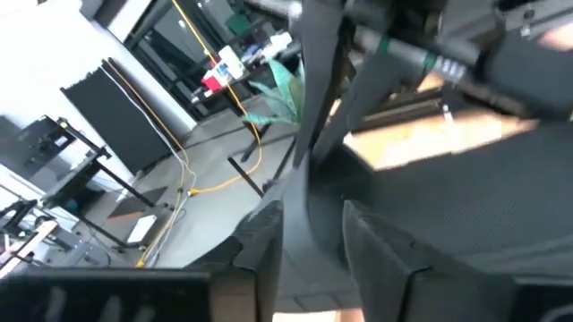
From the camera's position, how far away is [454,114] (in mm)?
519

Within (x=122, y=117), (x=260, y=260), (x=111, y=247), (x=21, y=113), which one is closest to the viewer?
(x=260, y=260)

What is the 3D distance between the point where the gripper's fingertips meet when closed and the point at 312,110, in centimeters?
6.4

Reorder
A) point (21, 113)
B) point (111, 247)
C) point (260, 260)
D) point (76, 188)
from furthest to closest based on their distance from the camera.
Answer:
point (21, 113), point (111, 247), point (76, 188), point (260, 260)

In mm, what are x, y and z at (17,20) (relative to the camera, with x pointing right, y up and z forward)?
(-3441, 1828, 3653)

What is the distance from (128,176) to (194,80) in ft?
6.856

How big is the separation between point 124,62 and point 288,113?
193.98 inches

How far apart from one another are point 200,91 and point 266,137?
92.9cm

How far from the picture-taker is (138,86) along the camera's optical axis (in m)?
4.608

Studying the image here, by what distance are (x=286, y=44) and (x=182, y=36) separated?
2735mm

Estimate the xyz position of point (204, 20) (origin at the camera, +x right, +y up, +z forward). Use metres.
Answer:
(-1.077, 1.839, 3.675)

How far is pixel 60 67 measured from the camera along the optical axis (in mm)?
3997

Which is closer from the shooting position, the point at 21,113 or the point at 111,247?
the point at 111,247

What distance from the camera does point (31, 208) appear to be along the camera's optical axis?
2.825 meters

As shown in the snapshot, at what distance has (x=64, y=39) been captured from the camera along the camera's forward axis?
13.018 feet

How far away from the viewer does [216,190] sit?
322.1 cm

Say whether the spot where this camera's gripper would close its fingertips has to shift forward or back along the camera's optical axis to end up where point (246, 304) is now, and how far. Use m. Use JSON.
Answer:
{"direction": "back", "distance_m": 0.058}

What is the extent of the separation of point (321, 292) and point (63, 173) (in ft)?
11.918

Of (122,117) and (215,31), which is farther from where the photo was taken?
(122,117)

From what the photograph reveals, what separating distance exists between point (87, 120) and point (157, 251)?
107.89 inches

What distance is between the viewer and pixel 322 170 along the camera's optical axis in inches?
6.61

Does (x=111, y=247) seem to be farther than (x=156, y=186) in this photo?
No

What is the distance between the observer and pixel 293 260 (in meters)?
0.138

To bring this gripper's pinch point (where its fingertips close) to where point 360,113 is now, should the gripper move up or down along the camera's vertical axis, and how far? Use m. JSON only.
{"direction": "up", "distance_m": 0.045}

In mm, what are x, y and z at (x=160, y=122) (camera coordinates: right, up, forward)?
(-2143, 690, 4827)

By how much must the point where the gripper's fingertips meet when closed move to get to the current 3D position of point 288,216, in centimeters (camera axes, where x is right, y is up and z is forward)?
(-1.0, -0.7, 3.3)

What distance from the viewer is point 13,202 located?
282.7 centimetres
